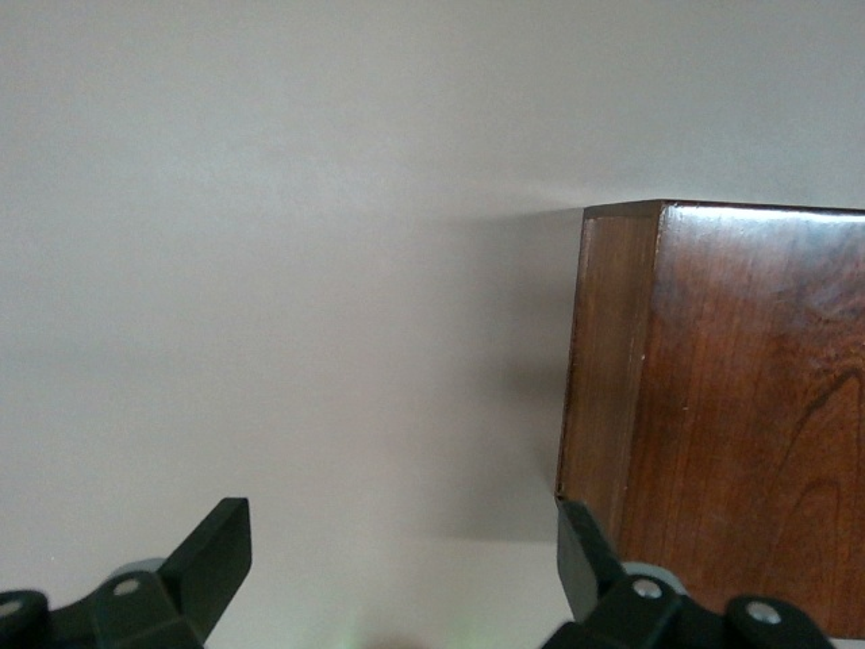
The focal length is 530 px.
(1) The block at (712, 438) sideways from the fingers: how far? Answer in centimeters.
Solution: Right: 22.0 cm.
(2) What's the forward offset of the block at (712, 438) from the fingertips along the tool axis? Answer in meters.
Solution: 0.229 m.
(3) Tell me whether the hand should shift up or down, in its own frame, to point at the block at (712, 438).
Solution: Down.
